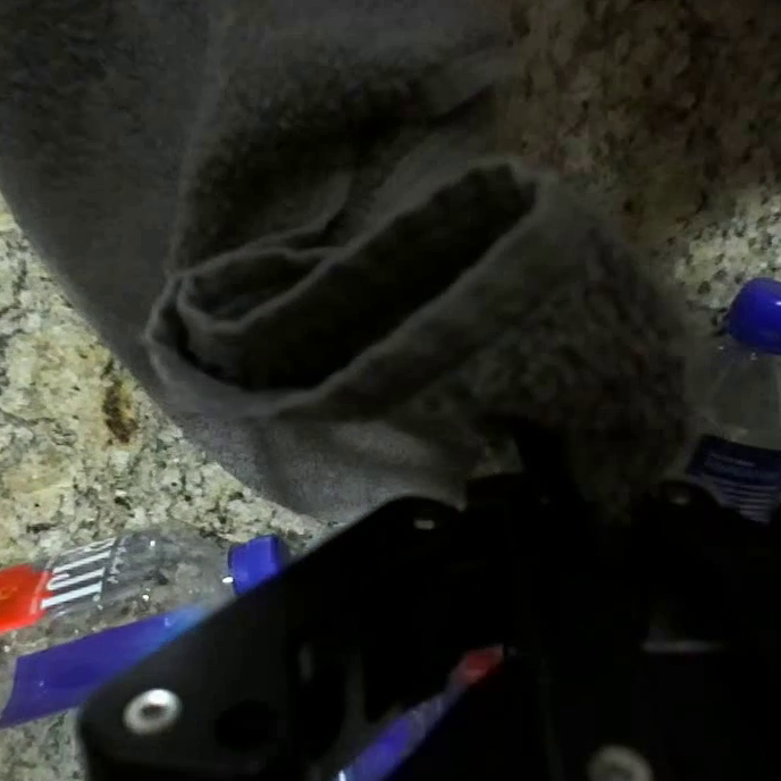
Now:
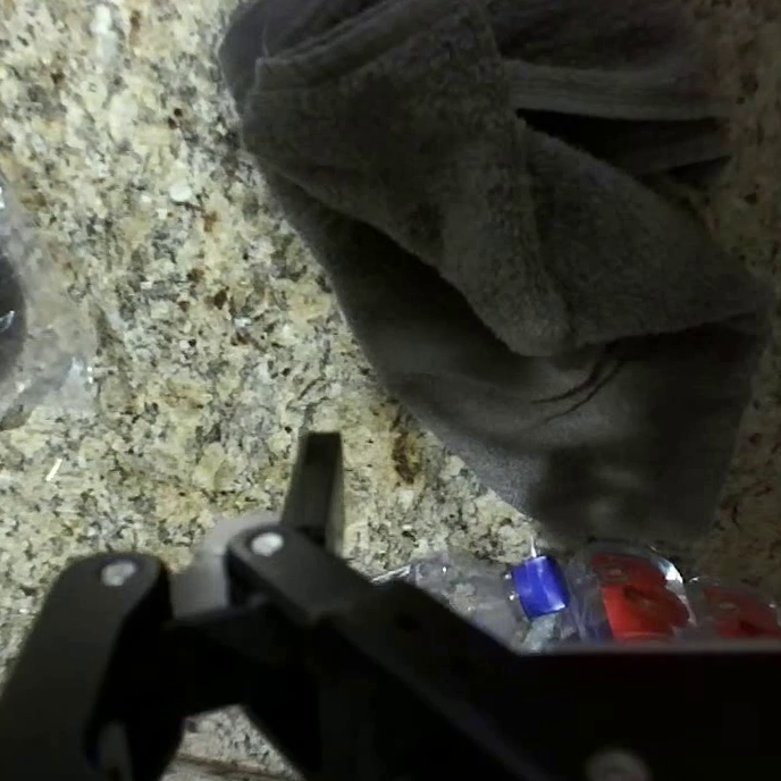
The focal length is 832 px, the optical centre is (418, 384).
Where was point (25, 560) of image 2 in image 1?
out of view
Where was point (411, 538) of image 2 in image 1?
[125, 506]
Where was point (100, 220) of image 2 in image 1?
out of view
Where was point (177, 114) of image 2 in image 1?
out of view
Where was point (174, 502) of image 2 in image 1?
out of view
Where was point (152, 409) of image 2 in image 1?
out of view
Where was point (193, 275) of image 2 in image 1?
out of view
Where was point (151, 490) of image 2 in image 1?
out of view
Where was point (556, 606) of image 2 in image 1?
hidden
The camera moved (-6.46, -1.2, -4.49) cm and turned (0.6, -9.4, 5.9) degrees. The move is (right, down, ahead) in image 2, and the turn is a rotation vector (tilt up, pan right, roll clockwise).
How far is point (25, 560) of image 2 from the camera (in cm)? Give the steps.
In image 1: out of view, so can't triangulate
Depth by eye ≈ 48.2 cm
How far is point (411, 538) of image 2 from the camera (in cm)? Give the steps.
In image 1: (125, 506)
Lens distortion: small
Without the rotation = (125, 506) rotated by (-0.6, 9.4, -5.9) degrees = (284, 531)
Parallax in x = 284 − 411 = -127 px
Pixels from centre = 284 − 418 = -134 px
Depth = (focal length × move right − pixels from centre × move ahead) ÷ parallax = (832 × (-6.46) − (-134) × (-4.49)) ÷ (-127) = (-5374.72 − 601.66) ÷ (-127) = -5976.38 ÷ (-127) = 47.1 cm
